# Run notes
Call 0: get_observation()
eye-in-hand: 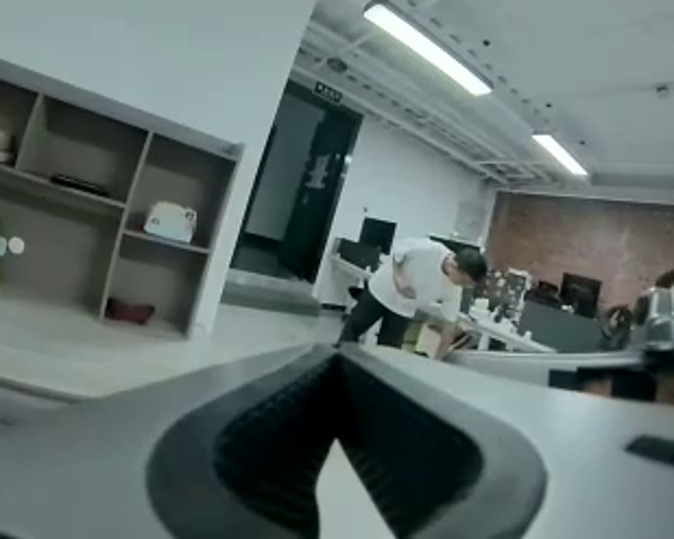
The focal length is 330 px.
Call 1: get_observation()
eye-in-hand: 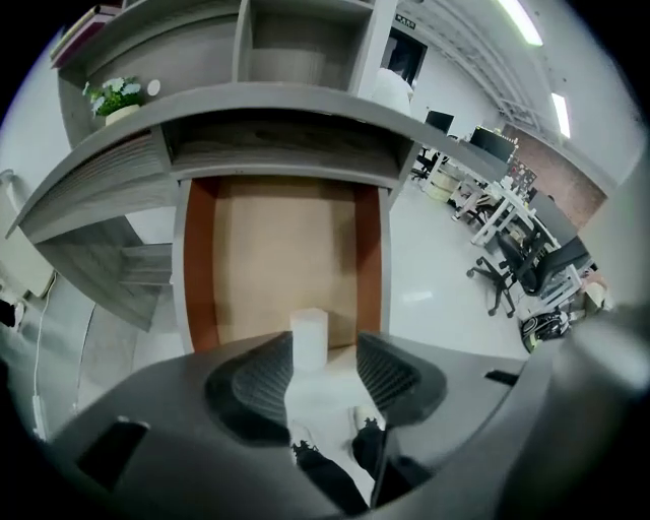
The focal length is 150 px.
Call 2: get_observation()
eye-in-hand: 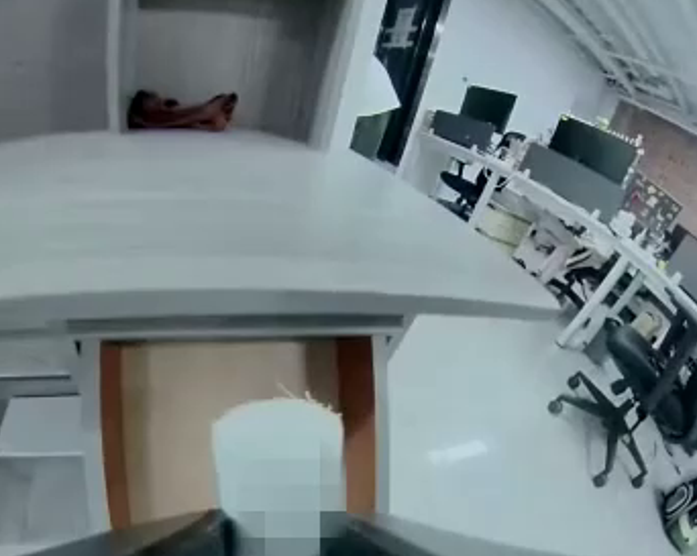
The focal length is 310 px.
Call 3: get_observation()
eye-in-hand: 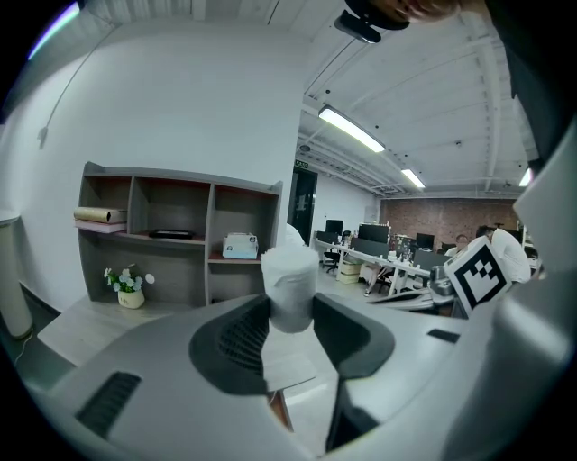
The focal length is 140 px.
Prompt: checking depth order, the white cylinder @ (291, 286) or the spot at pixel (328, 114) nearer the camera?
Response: the white cylinder @ (291, 286)

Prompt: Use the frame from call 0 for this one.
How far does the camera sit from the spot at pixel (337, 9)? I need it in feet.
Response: 7.0 ft

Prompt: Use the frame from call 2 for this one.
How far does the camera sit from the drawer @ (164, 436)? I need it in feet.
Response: 0.6 ft

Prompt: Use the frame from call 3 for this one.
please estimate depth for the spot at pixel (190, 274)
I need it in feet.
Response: 1.7 ft

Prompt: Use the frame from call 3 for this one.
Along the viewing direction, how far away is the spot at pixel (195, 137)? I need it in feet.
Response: 1.5 ft

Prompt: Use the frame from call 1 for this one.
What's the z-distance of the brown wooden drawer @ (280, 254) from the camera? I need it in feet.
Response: 0.5 ft

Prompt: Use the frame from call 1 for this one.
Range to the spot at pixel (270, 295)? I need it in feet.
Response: 0.5 ft

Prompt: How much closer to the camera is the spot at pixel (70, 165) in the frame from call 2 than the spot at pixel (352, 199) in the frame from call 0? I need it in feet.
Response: 13.6 ft

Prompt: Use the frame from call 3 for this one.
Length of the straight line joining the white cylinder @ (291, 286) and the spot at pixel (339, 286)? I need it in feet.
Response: 9.5 ft

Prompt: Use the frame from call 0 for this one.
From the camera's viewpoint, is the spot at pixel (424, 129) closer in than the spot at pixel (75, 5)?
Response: no

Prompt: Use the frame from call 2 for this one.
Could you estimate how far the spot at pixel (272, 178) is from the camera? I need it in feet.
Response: 0.8 ft

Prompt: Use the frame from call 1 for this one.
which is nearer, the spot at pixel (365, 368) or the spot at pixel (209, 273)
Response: the spot at pixel (365, 368)

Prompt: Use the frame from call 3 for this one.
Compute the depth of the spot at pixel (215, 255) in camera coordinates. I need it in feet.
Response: 1.7 ft

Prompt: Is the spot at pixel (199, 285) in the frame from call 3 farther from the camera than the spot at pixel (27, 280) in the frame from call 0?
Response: no

